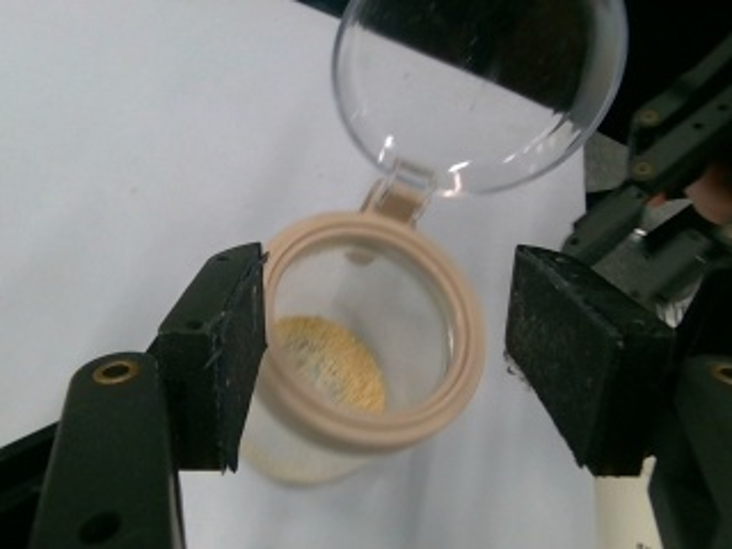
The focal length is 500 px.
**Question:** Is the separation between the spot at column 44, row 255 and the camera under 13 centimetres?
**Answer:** no

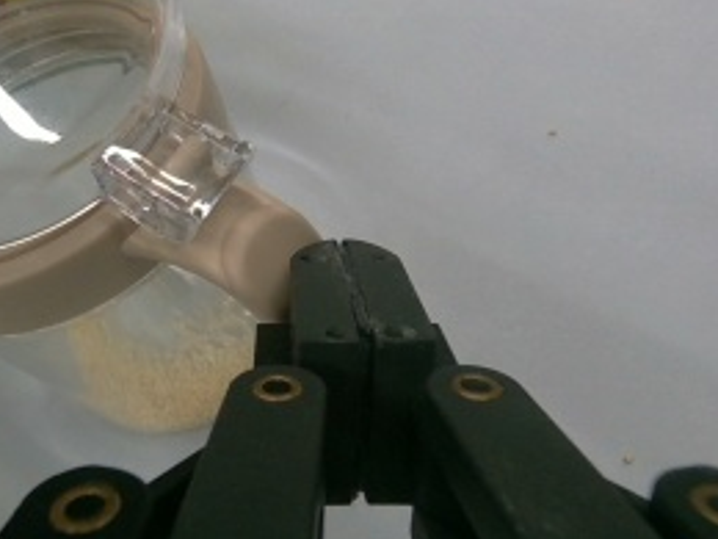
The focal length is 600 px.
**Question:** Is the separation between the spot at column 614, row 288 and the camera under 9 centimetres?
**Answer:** no

